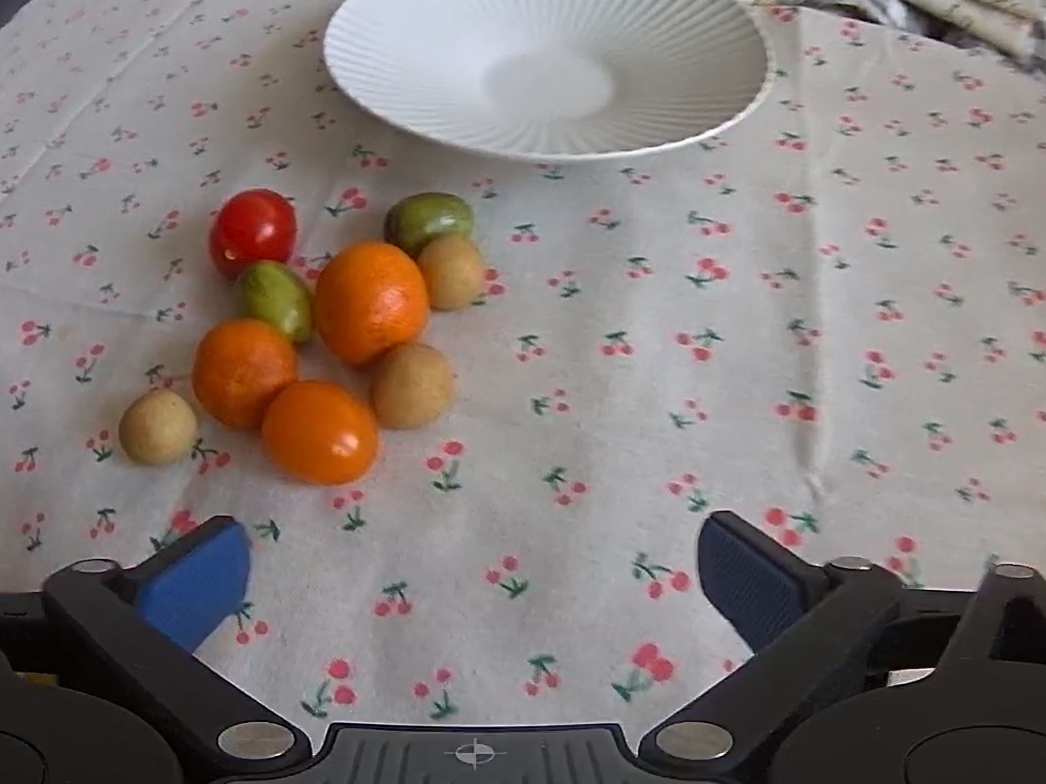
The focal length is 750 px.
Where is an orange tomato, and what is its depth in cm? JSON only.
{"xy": [323, 439], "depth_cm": 22.6}
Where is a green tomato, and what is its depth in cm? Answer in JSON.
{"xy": [423, 217], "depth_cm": 28.4}
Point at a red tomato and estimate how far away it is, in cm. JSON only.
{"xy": [255, 226], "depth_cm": 27.8}
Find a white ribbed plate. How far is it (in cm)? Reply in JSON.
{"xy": [539, 50], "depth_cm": 38.4}
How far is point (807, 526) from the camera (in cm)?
22.0
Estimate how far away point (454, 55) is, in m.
0.37
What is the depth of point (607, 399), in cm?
25.2
